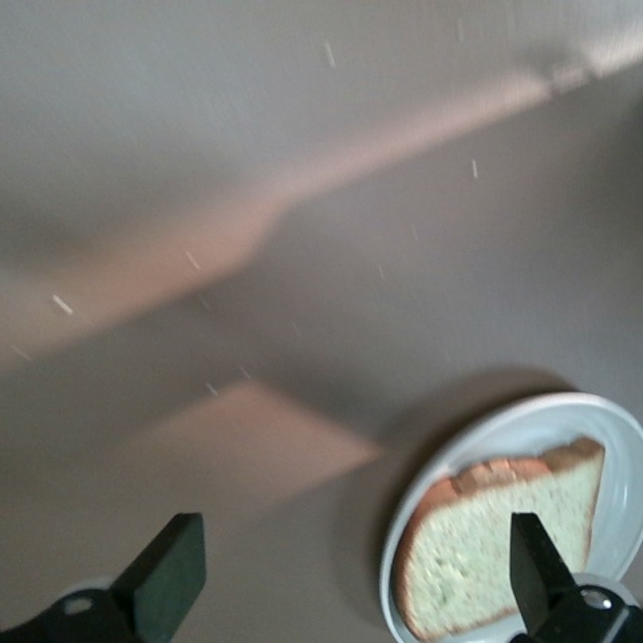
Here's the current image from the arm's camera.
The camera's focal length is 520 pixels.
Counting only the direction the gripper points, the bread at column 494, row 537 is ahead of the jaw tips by 15.0 cm.
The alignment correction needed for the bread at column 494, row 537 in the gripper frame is 7.4 cm to the right and 8.2 cm down.
